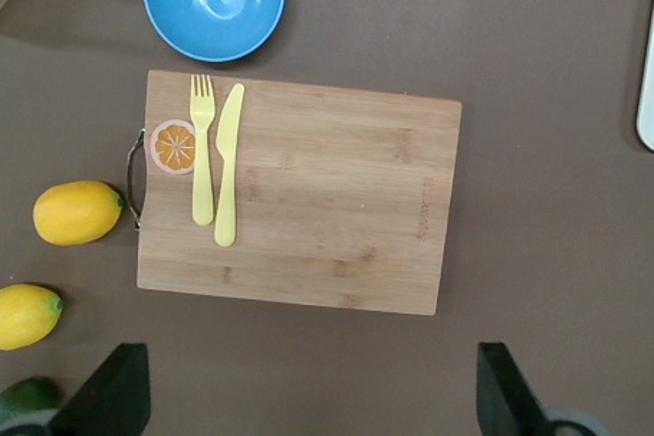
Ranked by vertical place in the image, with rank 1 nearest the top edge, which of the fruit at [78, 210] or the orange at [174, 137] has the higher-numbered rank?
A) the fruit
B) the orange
A)
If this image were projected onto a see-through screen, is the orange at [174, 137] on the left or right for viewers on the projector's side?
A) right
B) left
B)
